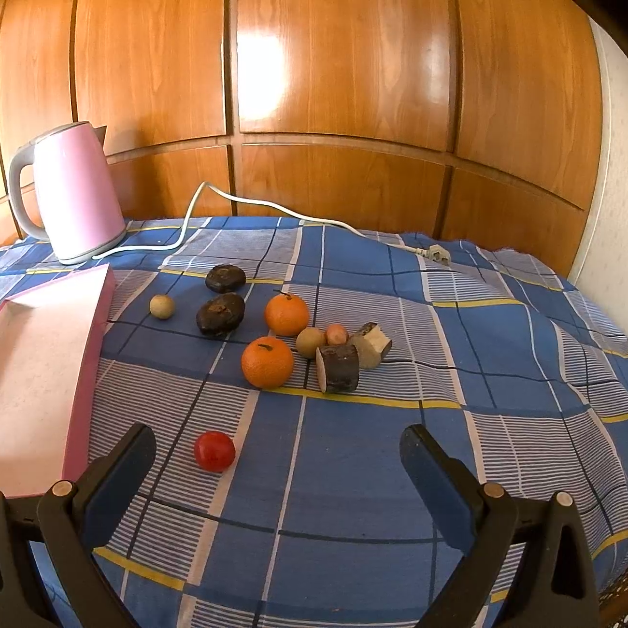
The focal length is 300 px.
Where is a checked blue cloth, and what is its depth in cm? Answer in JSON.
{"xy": [518, 374], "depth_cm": 23.0}
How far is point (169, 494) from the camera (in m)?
0.155
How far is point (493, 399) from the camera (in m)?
0.209
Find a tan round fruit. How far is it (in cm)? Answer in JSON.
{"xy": [335, 332], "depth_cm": 24.3}
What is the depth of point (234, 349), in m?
0.263
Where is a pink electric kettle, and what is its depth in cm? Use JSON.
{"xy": [80, 212], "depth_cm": 37.6}
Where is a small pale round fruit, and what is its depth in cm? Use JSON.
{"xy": [306, 345], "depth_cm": 24.6}
